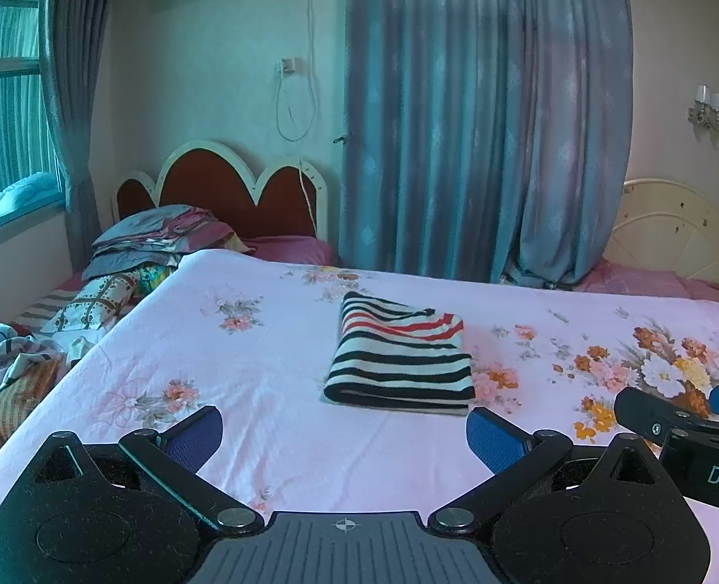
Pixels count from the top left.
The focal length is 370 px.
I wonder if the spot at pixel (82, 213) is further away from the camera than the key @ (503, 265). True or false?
Key not visible.
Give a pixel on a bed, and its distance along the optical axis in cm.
(271, 424), 49 cm
